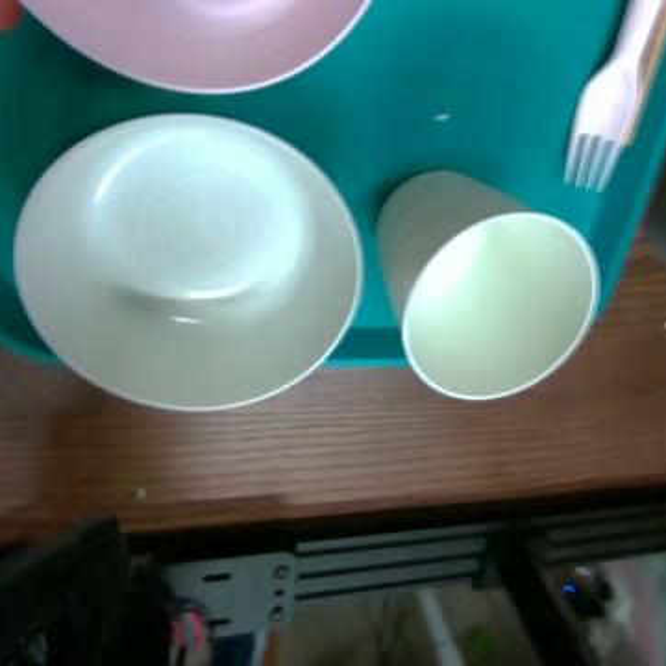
For alignment with the bowl at (187,265), what lateral step should the arm take?
1: 4 in left
2: 4 in right
-> 1
Along the gripper's pointing direction, how far is the fingertip plane from the cup at (489,265)?
1: 4 in
2: 8 in
3: 16 in
-> 2
What's the vertical misalignment between the gripper heading and the tray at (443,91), seen in the wrist cam?
1: 2 in down
2: 2 in up
-> 2
left or right of the jaws: the cup at (489,265)
1: left
2: right
-> 2
Which direction, left or right, aligns the end effector with the tray?
1: right
2: left
-> 1
Forward distance along the gripper's axis, fingertips to the bowl at (187,265)?
1: 13 in
2: 7 in
-> 2
